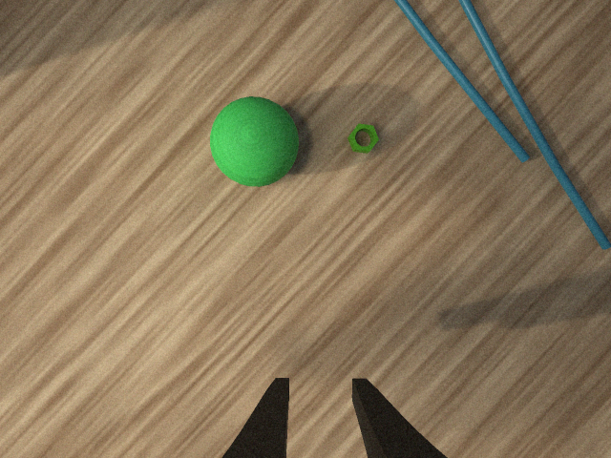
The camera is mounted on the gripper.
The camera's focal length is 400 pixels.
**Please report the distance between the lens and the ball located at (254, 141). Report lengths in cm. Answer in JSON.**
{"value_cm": 16.1}

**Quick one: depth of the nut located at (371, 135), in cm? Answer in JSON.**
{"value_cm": 19.8}

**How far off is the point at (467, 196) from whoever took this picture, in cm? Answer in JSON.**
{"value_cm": 20.6}

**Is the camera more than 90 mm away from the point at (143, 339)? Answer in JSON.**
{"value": true}

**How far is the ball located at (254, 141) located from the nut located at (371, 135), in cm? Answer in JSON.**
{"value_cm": 6.6}

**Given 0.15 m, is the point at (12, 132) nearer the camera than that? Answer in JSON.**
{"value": false}

